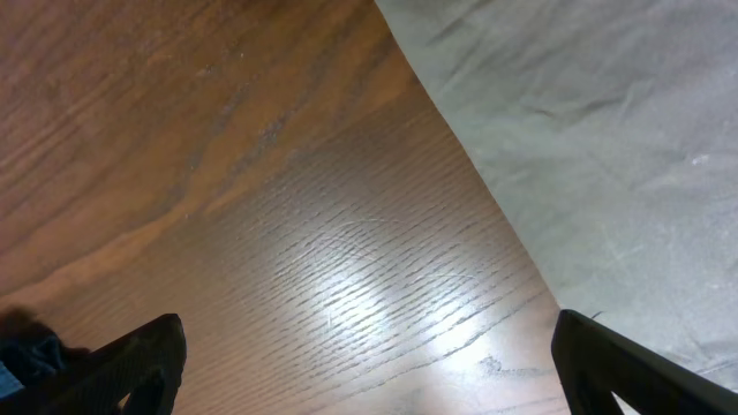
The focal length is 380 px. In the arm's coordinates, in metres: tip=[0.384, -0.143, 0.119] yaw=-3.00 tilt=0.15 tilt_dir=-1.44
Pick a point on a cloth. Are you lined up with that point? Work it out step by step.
Cloth: pixel (582, 87)
Where the gripper would land: (366, 205)
Error right in the image ≈ 0.113 m
Error up in the image ≈ 0.067 m
Image right, in the arm's axes = (cos(yaw), sin(yaw)) = (cos(-3.00), sin(-3.00)) = (-0.990, -0.141)
Image up, in the arm's axes = (-sin(yaw), cos(yaw)) = (0.141, -0.990)
Move = error right × image right + error up × image up = 0.113 × (-0.990, -0.141) + 0.067 × (0.141, -0.990) = (-0.102, -0.082) m
New position = tip + move = (0.384, -0.143) + (-0.102, -0.082) = (0.282, -0.225) m
Length of the move = √((-0.102)² + (-0.082)²) = 0.131 m
Lined up (within 0.02 m)? 0.131 ≥ 0.02, so no
